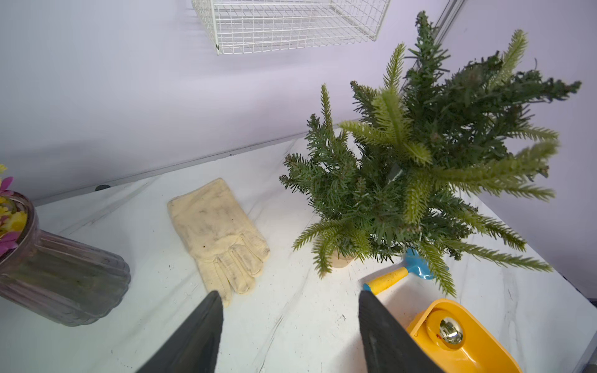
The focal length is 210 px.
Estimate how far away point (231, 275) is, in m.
0.40
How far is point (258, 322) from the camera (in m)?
0.37
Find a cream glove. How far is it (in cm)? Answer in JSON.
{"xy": [224, 242], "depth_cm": 43.0}
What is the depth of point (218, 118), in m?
0.52
